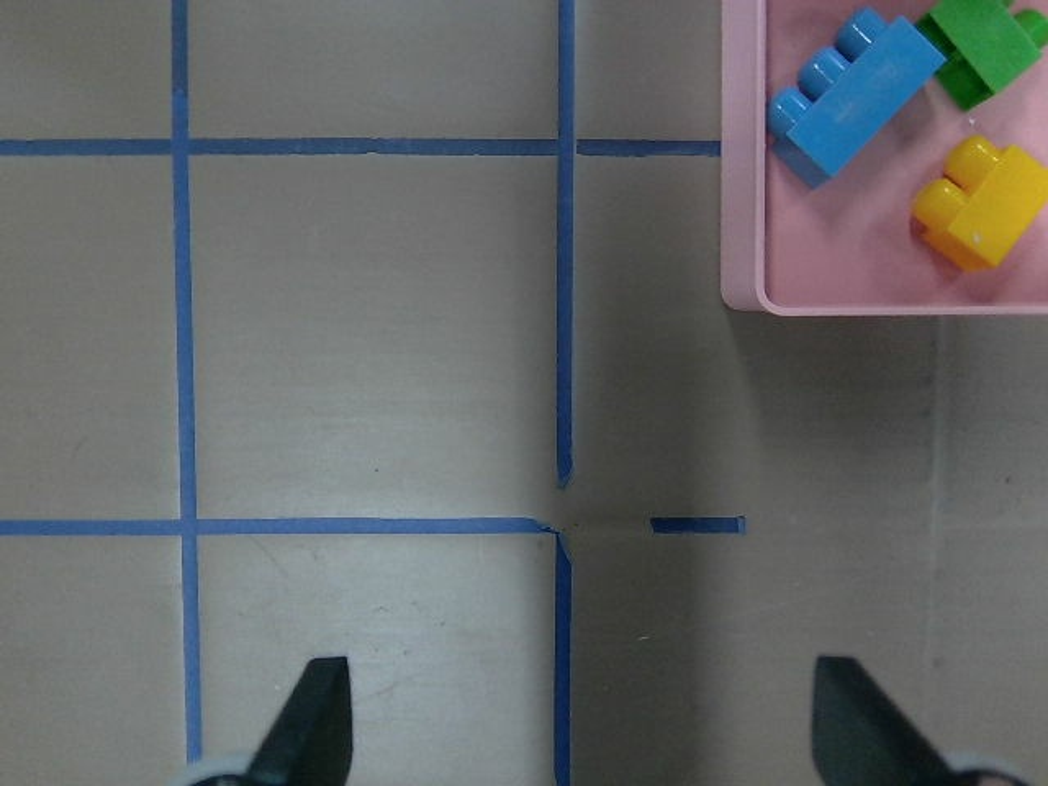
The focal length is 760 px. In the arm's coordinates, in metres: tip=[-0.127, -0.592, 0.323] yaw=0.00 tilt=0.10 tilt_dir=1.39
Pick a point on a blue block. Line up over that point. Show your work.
Blue block: at (857, 85)
Spot straight below the gripper: (543, 480)
Error right in the picture ≈ 0.186 m
Error up in the picture ≈ 0.230 m
Picture right, in the arm's axes = (cos(yaw), sin(yaw)) = (cos(0.00), sin(0.00)) = (1.000, 0.000)
Picture up, in the arm's axes = (-sin(yaw), cos(yaw)) = (0.000, 1.000)
Move = error right × picture right + error up × picture up = 0.186 × (1.000, 0.000) + 0.230 × (0.000, 1.000) = (0.186, 0.230) m
New position = tip + move = (-0.127, -0.592) + (0.186, 0.230) = (0.059, -0.362) m
Distance to move = √(0.186² + 0.230²) = 0.296 m
Lined up already (within 0.02 m)? 0.296 ≥ 0.02, so no
